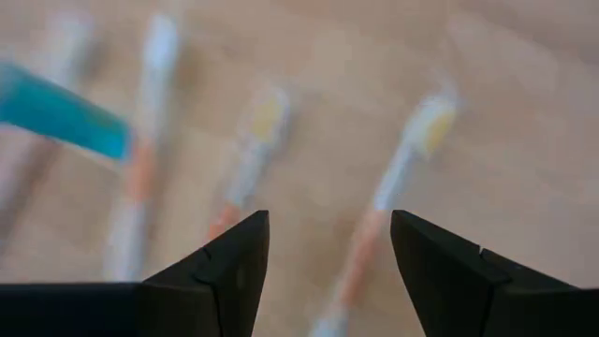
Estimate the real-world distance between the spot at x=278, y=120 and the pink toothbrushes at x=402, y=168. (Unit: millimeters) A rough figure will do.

74 mm

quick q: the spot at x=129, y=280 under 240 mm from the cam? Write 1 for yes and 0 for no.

1

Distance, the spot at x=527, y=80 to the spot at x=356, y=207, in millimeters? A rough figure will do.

117 mm

